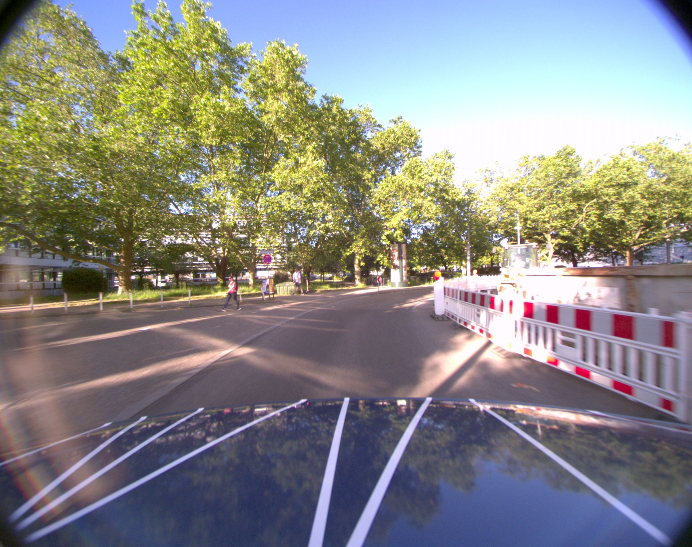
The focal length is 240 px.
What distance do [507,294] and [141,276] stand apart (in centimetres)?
5709

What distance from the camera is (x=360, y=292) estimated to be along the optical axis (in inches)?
737

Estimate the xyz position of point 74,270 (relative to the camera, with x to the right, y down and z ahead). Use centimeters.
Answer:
(-3254, -71, 2902)

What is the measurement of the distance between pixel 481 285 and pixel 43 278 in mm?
46490

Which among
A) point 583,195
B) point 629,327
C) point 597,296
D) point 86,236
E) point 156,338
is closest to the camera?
point 629,327

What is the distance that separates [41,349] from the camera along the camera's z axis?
6168 millimetres

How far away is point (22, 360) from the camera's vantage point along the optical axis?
5322mm

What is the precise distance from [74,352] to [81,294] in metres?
32.1

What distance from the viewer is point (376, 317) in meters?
9.00

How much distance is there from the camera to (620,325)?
132 inches

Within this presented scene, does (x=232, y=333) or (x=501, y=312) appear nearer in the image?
(x=501, y=312)

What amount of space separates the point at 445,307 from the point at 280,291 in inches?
509

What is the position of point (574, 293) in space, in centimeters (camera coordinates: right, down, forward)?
(377, 29, 403)

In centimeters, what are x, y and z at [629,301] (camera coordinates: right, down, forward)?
(369, 33, 318)

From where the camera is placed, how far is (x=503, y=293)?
368 inches

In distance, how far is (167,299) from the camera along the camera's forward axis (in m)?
17.1

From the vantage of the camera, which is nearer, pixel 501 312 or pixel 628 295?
pixel 628 295

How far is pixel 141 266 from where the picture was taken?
4464 cm

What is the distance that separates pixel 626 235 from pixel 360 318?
139 ft

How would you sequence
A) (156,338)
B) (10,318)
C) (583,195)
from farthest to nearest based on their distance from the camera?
1. (583,195)
2. (10,318)
3. (156,338)

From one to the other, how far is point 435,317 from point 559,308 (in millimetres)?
3970

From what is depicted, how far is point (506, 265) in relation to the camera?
11088 mm
